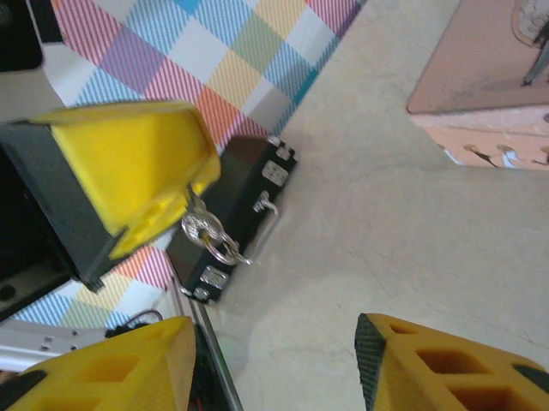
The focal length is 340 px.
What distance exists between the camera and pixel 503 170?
294mm

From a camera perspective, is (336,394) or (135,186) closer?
(135,186)

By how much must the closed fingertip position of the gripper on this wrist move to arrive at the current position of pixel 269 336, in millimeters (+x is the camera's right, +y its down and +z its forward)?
(-2, 131, 334)

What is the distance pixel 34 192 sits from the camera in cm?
11.1

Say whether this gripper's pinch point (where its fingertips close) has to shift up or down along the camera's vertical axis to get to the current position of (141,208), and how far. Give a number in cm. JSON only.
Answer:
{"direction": "up", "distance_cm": 3.5}

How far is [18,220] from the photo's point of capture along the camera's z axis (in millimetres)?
124

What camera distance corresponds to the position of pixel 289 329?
1.334 ft

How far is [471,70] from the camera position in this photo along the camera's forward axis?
263 millimetres

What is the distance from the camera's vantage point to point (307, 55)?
2.416 feet

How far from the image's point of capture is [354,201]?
16.73 inches

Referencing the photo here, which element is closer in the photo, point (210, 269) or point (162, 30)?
point (210, 269)

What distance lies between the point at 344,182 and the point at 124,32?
0.471 m

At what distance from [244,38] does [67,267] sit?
0.651m

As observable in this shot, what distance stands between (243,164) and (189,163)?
1.585 feet

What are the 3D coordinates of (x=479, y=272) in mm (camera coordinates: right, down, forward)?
(170, 54, 272)

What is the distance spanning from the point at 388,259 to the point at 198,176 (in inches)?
11.22

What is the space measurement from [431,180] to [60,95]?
1.986 ft

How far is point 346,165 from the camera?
46.8cm

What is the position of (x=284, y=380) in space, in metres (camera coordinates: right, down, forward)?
(0.016, 0.195, 0.376)

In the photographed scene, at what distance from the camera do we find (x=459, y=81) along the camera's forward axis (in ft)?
0.876

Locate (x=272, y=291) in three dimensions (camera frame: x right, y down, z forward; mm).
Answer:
(3, 118, 468)

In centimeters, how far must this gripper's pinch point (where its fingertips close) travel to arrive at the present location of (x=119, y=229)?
5.3

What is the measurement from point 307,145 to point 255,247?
0.196 metres

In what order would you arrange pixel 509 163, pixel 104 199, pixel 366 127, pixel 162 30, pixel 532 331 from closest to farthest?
pixel 104 199
pixel 532 331
pixel 509 163
pixel 366 127
pixel 162 30

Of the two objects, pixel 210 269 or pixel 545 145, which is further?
pixel 210 269

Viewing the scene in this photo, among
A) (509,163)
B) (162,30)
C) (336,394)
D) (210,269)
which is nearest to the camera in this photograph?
(509,163)

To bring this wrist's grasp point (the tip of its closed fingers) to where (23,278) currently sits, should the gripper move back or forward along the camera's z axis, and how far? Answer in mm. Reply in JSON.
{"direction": "forward", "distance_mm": 35}
